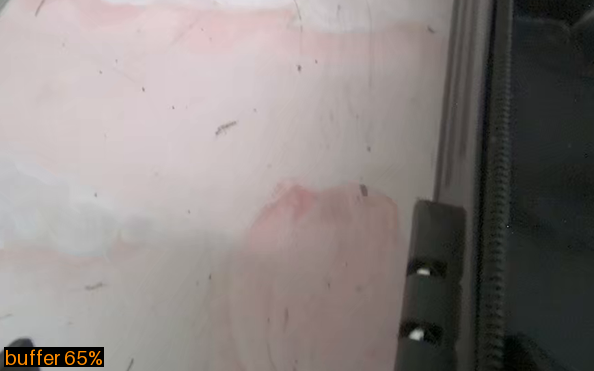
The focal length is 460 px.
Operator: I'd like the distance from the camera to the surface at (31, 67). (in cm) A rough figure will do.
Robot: 27 centimetres
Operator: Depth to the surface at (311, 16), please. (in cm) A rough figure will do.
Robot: 29 centimetres
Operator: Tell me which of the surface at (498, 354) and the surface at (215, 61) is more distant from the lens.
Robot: the surface at (215, 61)
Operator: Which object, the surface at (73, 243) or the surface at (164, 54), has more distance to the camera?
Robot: the surface at (164, 54)
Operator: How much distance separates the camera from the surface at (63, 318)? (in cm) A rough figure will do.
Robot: 20 centimetres
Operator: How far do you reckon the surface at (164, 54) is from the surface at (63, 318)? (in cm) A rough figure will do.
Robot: 15 centimetres
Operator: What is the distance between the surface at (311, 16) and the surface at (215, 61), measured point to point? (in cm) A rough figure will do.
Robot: 7 centimetres
